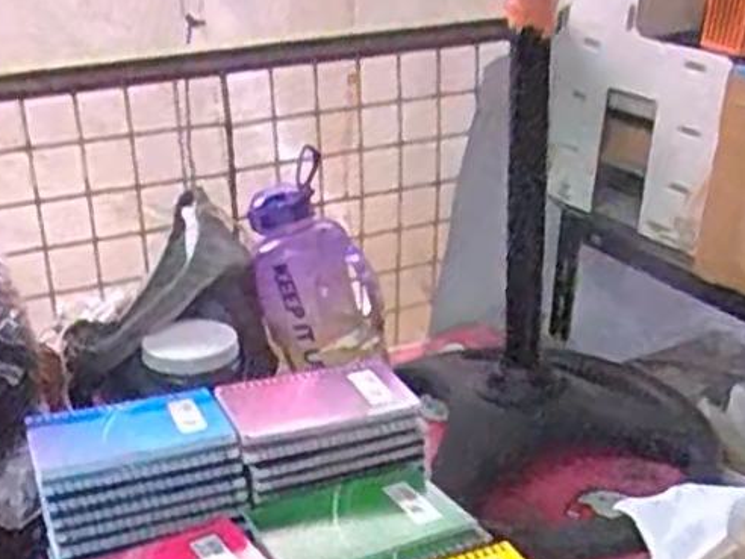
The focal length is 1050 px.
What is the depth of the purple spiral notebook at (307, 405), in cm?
75.3
